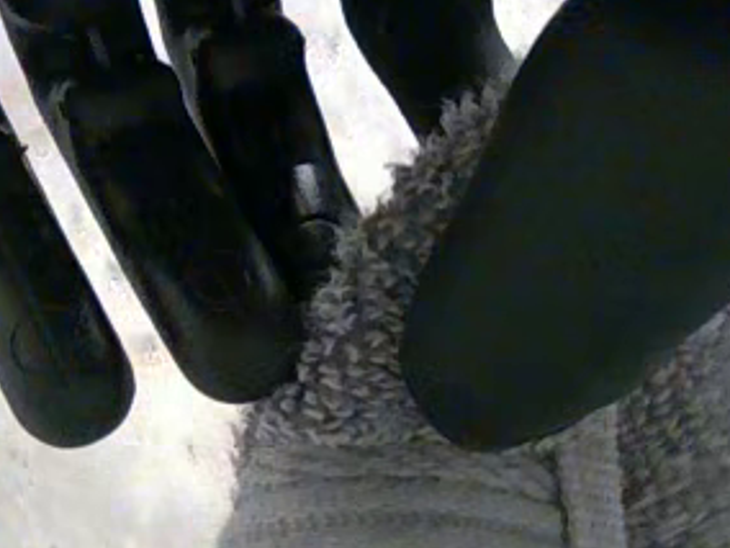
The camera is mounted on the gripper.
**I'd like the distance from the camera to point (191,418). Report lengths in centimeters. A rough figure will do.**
I'd estimate 61 cm.

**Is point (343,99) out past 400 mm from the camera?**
yes

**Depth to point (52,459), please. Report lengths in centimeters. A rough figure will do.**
Close to 58 cm.

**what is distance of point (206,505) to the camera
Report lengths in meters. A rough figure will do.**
0.57 m, roughly.

